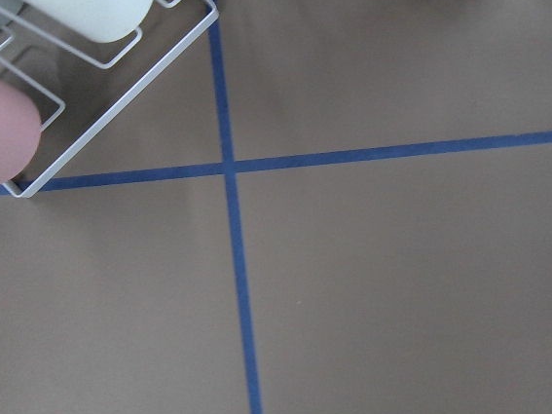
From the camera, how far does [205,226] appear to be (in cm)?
37.0

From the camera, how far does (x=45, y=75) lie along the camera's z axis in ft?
1.24

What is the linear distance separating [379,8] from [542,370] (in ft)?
1.04

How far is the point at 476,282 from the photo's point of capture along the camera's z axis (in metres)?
0.36

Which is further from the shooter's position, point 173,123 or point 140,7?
point 173,123

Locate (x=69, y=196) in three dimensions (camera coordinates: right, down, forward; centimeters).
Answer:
(-17.0, -0.9, 37.7)

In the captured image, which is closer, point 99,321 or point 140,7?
point 140,7

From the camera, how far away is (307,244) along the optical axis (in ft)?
1.20

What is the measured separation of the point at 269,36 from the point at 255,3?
0.03 metres

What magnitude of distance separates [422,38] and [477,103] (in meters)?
0.07

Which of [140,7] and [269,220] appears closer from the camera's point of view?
[140,7]

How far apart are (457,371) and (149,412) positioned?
0.818ft

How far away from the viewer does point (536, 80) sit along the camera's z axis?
35.5 cm

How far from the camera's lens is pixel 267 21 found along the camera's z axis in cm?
36.9

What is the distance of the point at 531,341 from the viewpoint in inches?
13.93

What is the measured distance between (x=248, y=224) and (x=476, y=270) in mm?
186

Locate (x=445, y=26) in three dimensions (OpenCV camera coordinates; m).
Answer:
(0.137, -0.145, 0.360)

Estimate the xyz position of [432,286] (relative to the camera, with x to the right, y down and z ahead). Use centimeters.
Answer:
(12.5, 6.4, 35.9)

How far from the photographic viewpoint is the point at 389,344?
0.36 m

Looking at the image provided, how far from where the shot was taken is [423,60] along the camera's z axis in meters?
0.36

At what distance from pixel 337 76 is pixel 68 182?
0.24 meters
